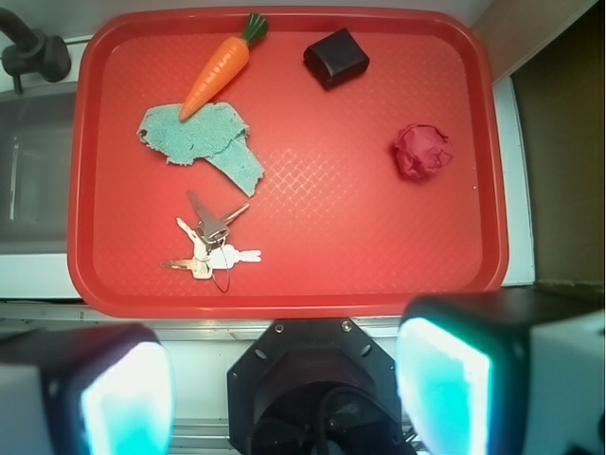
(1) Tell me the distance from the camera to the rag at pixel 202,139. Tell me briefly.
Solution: About 29.2 centimetres from the camera.
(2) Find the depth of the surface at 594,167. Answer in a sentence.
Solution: That's 24.2 centimetres.
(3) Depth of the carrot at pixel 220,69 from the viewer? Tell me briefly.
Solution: Close to 28.8 centimetres.
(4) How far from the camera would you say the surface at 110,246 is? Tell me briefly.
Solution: 28.8 centimetres, roughly.
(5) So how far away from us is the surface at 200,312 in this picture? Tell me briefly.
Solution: About 27.6 centimetres from the camera.
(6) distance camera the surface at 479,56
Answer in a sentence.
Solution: It's about 30.4 centimetres away.
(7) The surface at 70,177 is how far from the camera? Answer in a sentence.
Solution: The camera is 28.1 centimetres from the surface at 70,177.
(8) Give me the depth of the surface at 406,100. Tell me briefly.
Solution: 30.8 centimetres, roughly.
